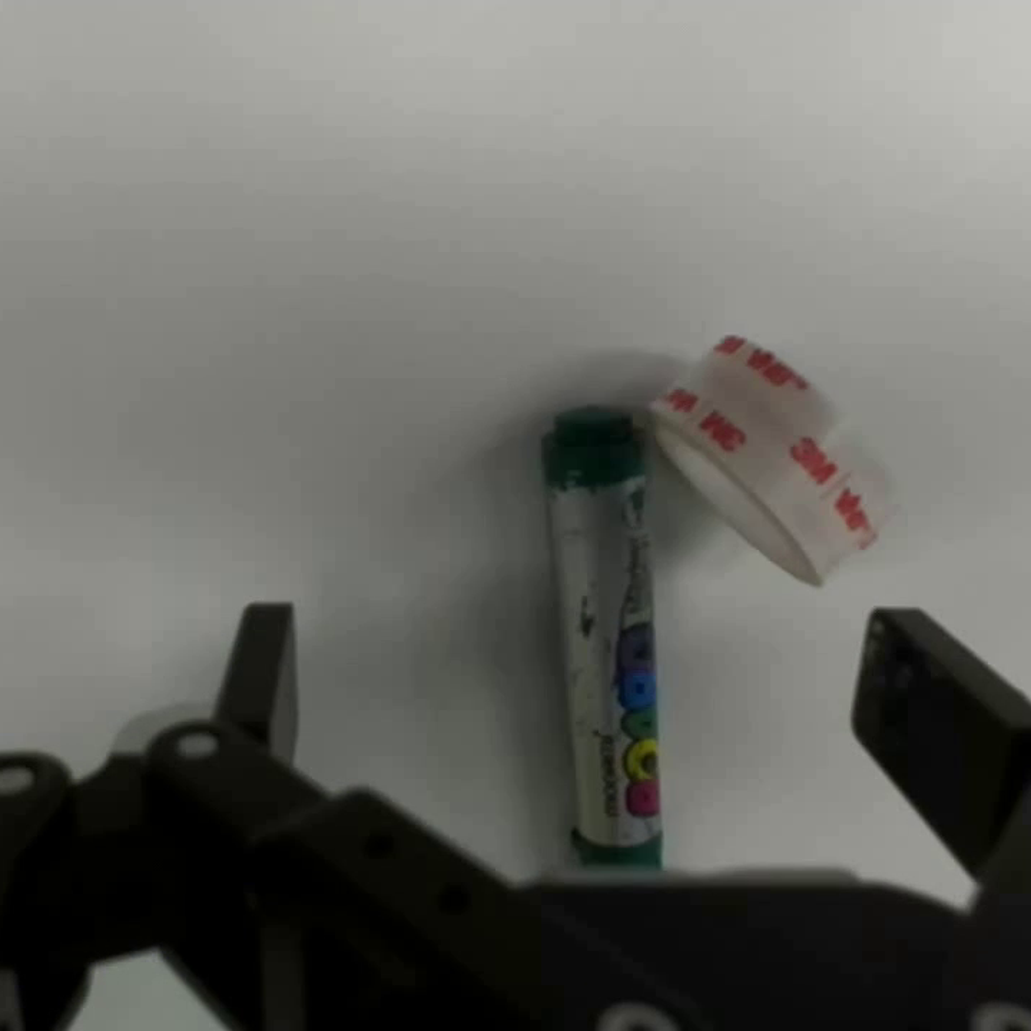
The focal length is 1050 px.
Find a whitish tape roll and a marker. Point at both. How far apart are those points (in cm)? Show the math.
Whitish tape roll: at (791, 477), depth ~ 16.7 cm
Marker: at (593, 474), depth ~ 18.7 cm
Gap across the image ~ 2.8 cm
Depth gap = 18.7 - 16.7 = 2.0 cm
Straight-line distance = sqrt(gap across the image**2 + depth gap**2) = sqrt(2.8**2 + 2.0**2) = 3.4 cm
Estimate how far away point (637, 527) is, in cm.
19.2
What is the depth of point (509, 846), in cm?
22.7
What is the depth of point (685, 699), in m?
0.222
